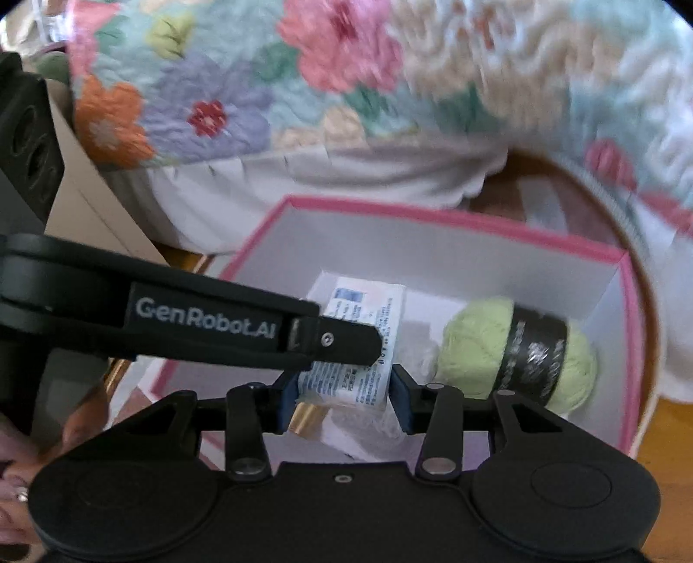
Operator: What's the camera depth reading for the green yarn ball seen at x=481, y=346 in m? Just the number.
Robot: 0.193
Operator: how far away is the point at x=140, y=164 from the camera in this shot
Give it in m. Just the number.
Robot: 0.345
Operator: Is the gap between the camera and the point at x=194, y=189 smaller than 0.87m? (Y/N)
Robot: Y
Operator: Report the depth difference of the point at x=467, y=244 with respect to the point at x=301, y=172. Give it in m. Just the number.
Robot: -0.112
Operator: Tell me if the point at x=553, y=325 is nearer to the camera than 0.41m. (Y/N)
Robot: Y
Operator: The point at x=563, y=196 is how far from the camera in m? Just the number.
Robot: 0.219
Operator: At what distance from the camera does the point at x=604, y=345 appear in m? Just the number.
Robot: 0.167
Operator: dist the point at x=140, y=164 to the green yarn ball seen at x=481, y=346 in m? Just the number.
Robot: 0.447
